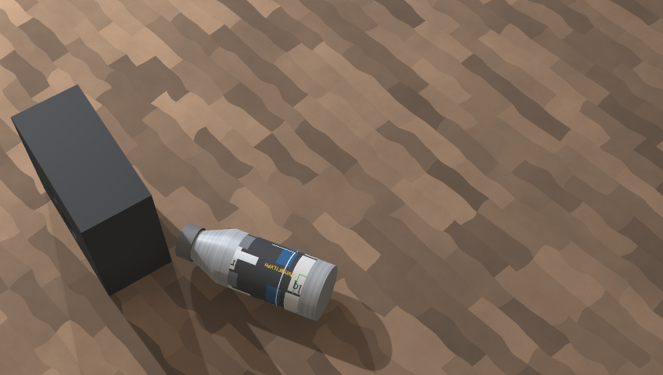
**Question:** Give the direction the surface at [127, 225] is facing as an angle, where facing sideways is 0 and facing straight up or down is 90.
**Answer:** Approximately 0 degrees.

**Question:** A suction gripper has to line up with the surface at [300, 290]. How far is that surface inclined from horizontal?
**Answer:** Approximately 36 degrees.

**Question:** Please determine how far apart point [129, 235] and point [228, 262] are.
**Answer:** Approximately 8.2 cm.

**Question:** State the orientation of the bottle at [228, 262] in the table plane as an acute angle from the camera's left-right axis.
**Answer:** Approximately 23 degrees.

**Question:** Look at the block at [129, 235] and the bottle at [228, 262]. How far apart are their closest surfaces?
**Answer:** Approximately 0.9 cm.

